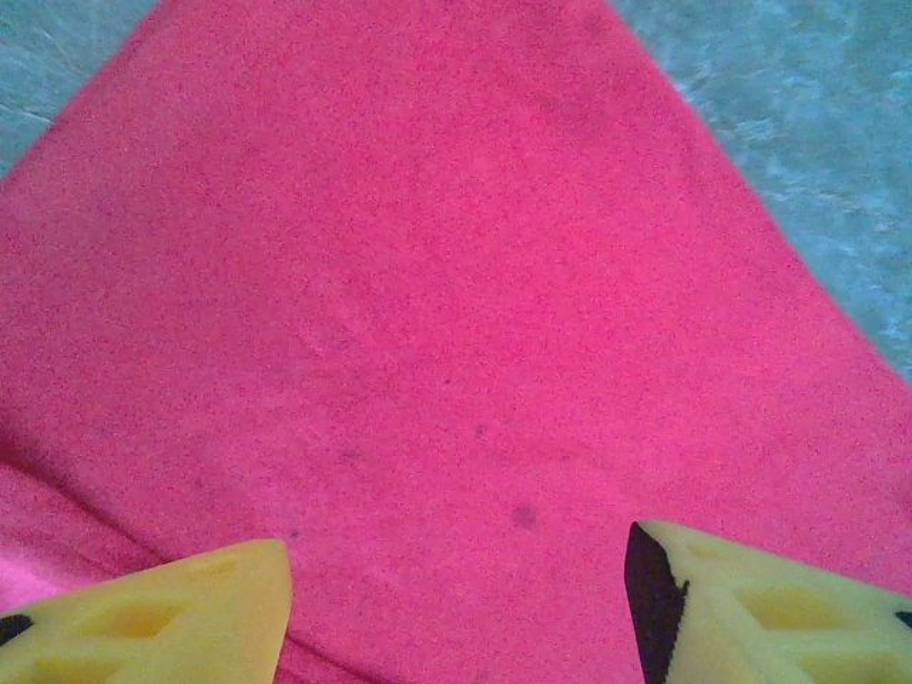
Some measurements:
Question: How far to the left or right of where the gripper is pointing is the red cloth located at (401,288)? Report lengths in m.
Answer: 0.019 m left.

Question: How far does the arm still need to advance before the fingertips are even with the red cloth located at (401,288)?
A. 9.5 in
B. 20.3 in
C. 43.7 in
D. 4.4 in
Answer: D.

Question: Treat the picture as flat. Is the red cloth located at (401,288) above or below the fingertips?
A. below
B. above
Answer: B.

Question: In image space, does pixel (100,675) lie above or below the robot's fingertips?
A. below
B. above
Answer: A.

